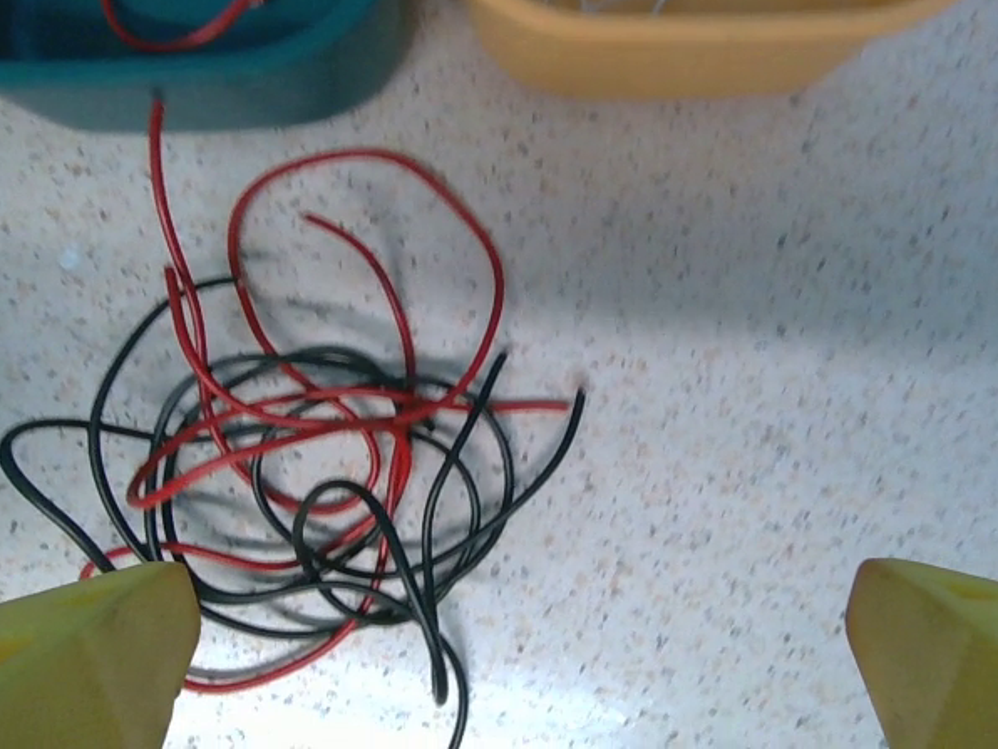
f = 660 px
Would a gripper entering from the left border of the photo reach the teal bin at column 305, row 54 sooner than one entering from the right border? yes
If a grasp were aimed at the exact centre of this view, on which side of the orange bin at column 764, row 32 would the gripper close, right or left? left
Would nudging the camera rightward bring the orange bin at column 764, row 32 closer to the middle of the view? yes
